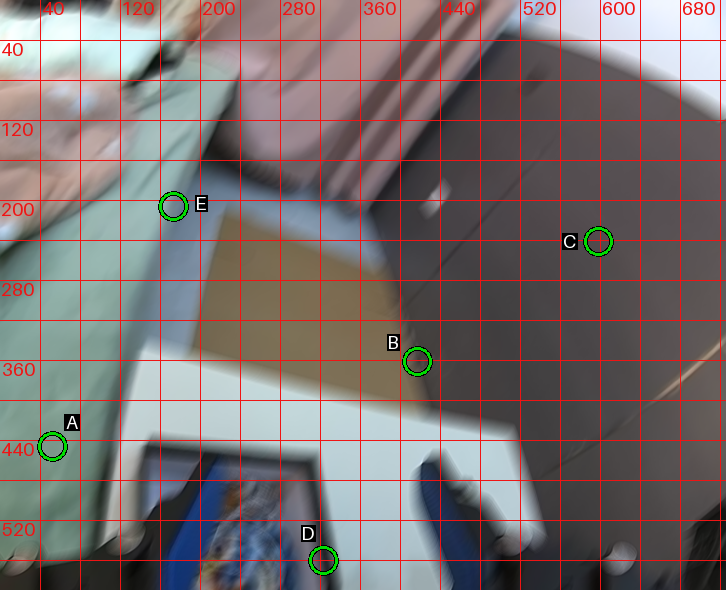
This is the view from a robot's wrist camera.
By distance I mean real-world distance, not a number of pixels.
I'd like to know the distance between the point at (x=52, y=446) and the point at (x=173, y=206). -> It's about 371 mm.
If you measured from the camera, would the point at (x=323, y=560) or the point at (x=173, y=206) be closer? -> I'd say the point at (x=323, y=560).
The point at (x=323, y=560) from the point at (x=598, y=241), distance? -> That's roughly 898 mm.
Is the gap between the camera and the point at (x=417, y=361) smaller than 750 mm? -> no
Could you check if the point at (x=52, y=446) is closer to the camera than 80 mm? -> no
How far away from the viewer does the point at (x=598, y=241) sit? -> That's 796 mm.
